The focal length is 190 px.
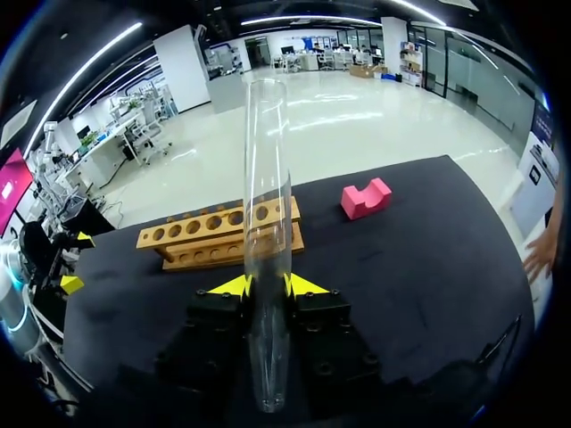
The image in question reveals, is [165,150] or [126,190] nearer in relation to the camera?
[126,190]

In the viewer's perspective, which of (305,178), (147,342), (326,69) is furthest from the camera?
(326,69)

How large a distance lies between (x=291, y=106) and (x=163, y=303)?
10.890ft

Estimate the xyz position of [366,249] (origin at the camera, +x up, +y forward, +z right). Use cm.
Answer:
(-6.2, 25.5, 13.8)

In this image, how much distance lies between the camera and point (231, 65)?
4416 millimetres

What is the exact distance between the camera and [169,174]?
81.30 inches

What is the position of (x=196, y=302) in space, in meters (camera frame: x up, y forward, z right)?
(-0.042, 0.070, -0.034)

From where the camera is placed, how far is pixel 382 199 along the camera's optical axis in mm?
277

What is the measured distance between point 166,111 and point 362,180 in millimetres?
5495

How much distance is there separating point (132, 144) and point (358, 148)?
134.29 inches

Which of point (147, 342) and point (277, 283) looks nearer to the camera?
point (277, 283)

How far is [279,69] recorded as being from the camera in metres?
5.011

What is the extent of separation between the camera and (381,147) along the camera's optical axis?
1.794 meters

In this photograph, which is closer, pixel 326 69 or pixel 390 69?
pixel 390 69

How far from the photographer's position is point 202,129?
2.880 m

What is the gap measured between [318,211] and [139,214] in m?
2.009

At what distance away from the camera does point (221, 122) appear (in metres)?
2.916

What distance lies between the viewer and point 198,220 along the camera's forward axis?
23.1 cm

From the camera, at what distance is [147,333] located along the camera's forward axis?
200 mm

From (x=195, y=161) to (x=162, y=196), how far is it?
2.043ft

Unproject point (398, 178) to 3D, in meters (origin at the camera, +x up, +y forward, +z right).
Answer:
(0.063, 0.342, 0.269)

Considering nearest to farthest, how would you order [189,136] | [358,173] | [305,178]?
[358,173] → [305,178] → [189,136]

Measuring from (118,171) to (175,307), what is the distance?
12.575 ft
